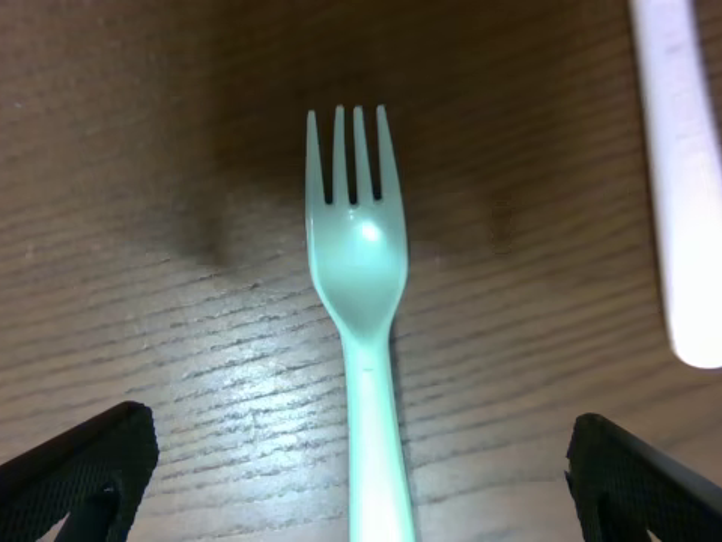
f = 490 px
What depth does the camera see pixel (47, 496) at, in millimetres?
It's about 67 mm away.
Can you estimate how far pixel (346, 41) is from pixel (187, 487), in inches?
5.4 in
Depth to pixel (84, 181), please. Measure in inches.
4.9 in, roughly.
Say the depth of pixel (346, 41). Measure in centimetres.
Approximately 11.8 cm.
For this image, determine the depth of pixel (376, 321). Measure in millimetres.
129 mm, roughly.
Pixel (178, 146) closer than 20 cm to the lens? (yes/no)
yes
